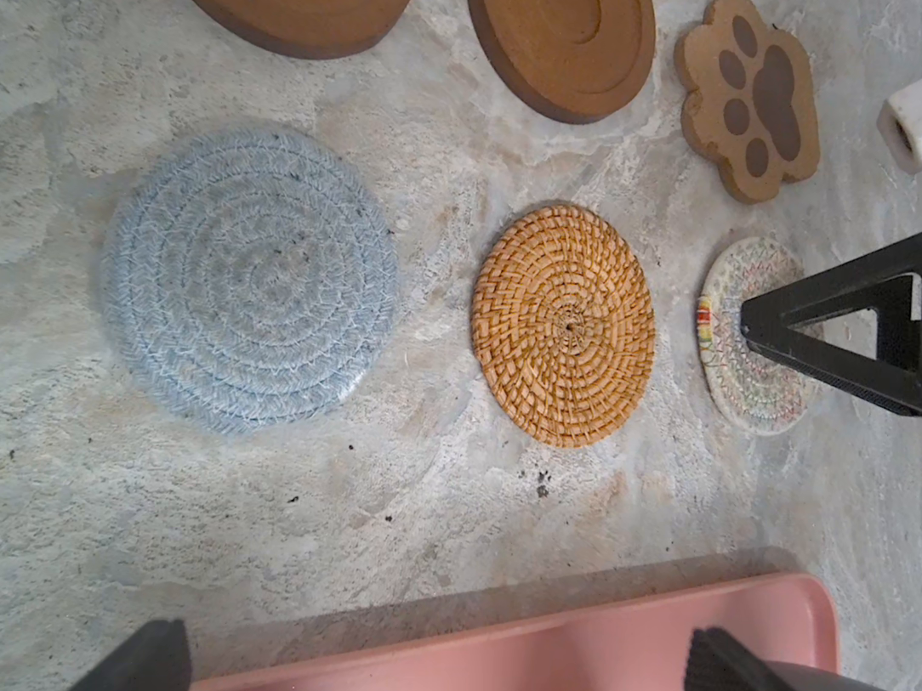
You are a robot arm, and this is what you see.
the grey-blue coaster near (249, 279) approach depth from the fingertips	13 cm
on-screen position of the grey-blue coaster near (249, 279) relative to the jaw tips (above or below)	above
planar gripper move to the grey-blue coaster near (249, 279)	7 cm left; 1 cm up
